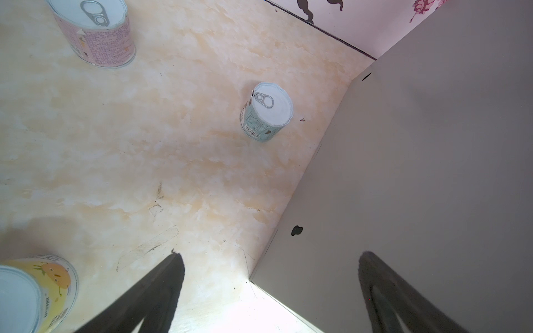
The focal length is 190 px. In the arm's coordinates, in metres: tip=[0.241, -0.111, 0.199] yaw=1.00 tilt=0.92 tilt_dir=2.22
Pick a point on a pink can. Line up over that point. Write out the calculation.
Pink can: pixel (98, 37)
Spot straight below the gripper: (210, 248)
Offset right in the picture ~ -0.164 m
Offset up in the picture ~ 0.222 m
Picture right, in the arm's axes = (cos(yaw), sin(yaw)) = (cos(1.00), sin(1.00)) = (0.540, 0.841)
Picture up, in the arm's axes = (-sin(yaw), cos(yaw)) = (-0.841, 0.540)
Move = offset right * picture right + offset up * picture up = -0.164 * (0.540, 0.841) + 0.222 * (-0.841, 0.540) = (-0.275, -0.018) m
Target = tip + move = (0.241, -0.111) + (-0.275, -0.018) = (-0.034, -0.129) m
Distance to move = sqrt((-0.275)**2 + (-0.018)**2) = 0.276 m
Lined up to begin with (within 0.02 m)? 0.276 >= 0.02, so no
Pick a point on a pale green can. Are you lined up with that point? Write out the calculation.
Pale green can: pixel (266, 112)
Spot straight below the gripper: (210, 248)
Offset right in the picture ~ 0.056 m
Offset up in the picture ~ 0.181 m
Picture right, in the arm's axes = (cos(yaw), sin(yaw)) = (cos(1.00), sin(1.00)) = (0.540, 0.841)
Picture up, in the arm's axes = (-sin(yaw), cos(yaw)) = (-0.841, 0.540)
Move = offset right * picture right + offset up * picture up = 0.056 * (0.540, 0.841) + 0.181 * (-0.841, 0.540) = (-0.122, 0.145) m
Target = tip + move = (0.241, -0.111) + (-0.122, 0.145) = (0.119, 0.034) m
Distance to move = sqrt((-0.122)**2 + 0.145**2) = 0.189 m
Lined up (within 0.02 m)? 0.189 >= 0.02, so no
